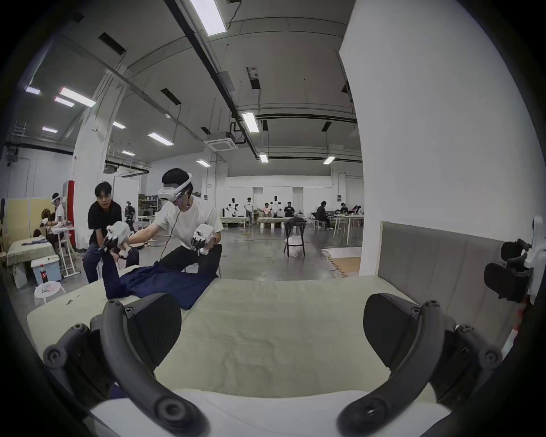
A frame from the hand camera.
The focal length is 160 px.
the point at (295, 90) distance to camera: 184.2 in
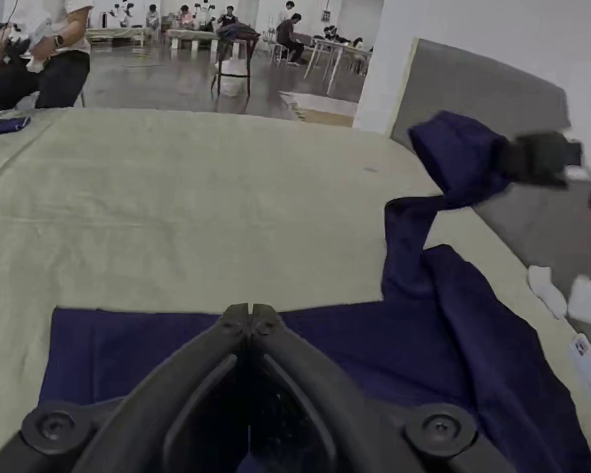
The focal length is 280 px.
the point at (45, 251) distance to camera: 10.5 in
